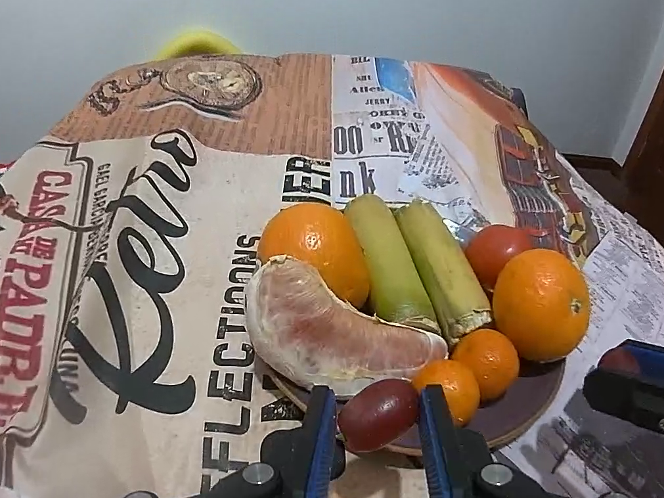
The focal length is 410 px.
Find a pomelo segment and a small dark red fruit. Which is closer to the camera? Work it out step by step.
Pomelo segment: at (304, 332), depth: about 17.7 cm
Small dark red fruit: at (384, 409), depth: about 11.8 cm
Compare the depths: 11.8 < 17.7
Answer: small dark red fruit
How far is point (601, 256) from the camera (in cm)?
33.3
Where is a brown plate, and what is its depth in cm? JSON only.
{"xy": [504, 418], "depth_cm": 19.5}
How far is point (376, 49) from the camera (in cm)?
116.5
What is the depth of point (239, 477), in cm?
7.5
